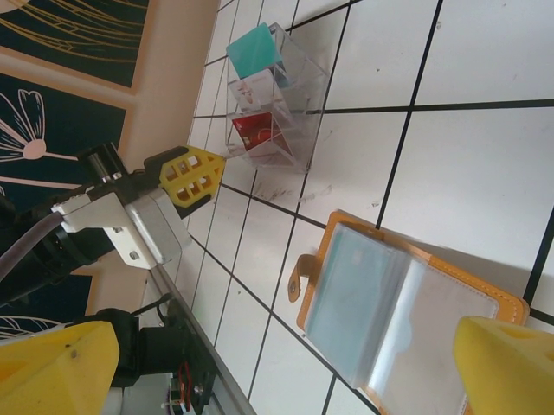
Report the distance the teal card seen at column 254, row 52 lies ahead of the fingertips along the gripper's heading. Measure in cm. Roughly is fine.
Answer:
Roughly 28 cm
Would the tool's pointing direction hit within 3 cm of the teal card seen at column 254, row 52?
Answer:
No
